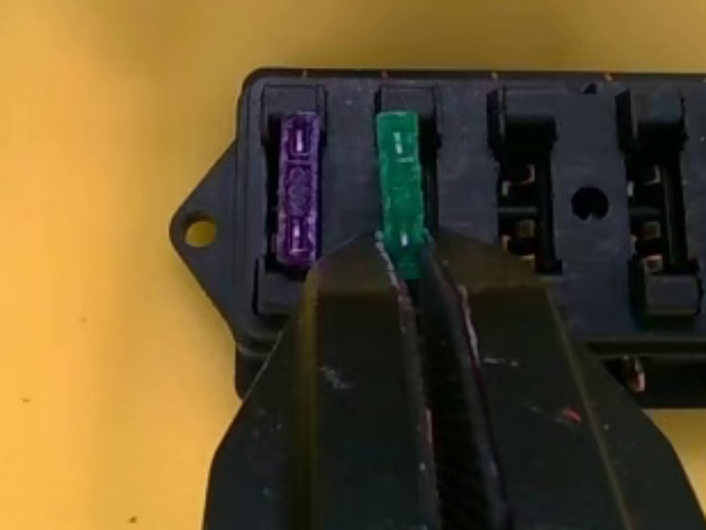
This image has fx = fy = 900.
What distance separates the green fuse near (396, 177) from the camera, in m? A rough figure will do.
approximately 0.11 m
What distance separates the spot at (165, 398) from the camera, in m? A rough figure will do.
approximately 0.13 m
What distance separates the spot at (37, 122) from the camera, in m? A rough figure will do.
approximately 0.14 m
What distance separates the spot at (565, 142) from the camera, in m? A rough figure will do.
approximately 0.12 m
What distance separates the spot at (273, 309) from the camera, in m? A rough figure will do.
approximately 0.11 m
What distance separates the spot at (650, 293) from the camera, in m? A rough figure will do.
approximately 0.11 m
